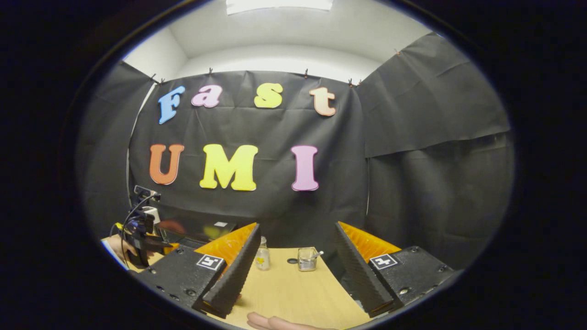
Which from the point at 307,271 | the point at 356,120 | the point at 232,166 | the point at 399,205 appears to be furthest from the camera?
the point at 356,120

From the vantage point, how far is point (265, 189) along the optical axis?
2.824ft

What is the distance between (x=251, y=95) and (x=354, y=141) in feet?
2.81

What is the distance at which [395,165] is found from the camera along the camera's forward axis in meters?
0.71

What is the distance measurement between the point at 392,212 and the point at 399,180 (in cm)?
21.7

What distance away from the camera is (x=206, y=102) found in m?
0.84

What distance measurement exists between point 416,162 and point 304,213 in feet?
2.43

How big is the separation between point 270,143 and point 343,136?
521 mm

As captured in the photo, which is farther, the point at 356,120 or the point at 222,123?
the point at 356,120

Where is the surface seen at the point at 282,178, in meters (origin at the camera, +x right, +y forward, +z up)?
(-0.070, 0.888, -0.074)

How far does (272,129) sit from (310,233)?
822mm

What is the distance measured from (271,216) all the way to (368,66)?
223.5 centimetres

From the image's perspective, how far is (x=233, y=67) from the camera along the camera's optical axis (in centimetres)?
93.7

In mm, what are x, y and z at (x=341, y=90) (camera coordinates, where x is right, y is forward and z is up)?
(421, 1087, 780)

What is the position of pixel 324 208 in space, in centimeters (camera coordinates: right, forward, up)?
(19.9, 91.1, -29.5)

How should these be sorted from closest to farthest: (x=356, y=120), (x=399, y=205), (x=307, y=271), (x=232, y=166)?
(x=307, y=271) < (x=399, y=205) < (x=232, y=166) < (x=356, y=120)

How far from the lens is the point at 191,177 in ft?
2.50

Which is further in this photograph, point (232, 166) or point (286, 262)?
point (232, 166)

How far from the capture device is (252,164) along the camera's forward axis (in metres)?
0.87

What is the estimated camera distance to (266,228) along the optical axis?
0.83 metres

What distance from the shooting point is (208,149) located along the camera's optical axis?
0.82 m

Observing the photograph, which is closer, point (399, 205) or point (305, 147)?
point (399, 205)

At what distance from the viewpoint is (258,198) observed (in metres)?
0.84
